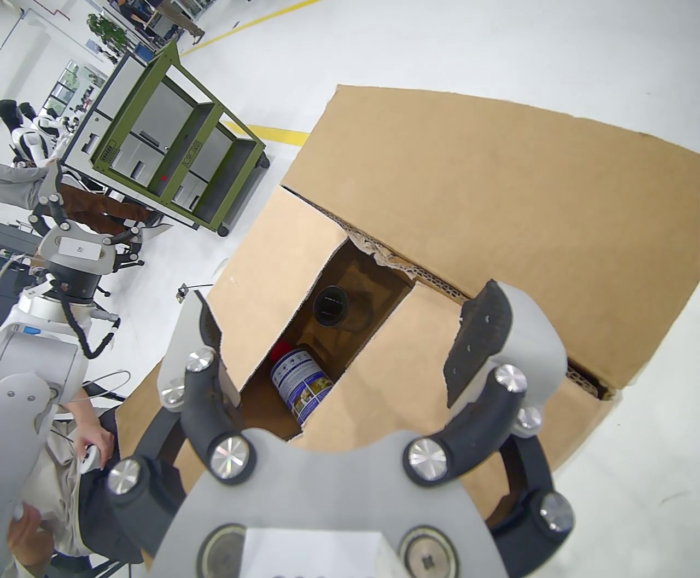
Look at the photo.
The dark cylinder has a width of 0.048 meters.
distance from the green cart at pixel (164, 148) to the dark cylinder at pixel (331, 307) is roughly 1.748 meters
The true length of the dark cylinder, not its pixel size, is 0.081 meters.
Measured from the camera, the green cart is 1.510 meters away.
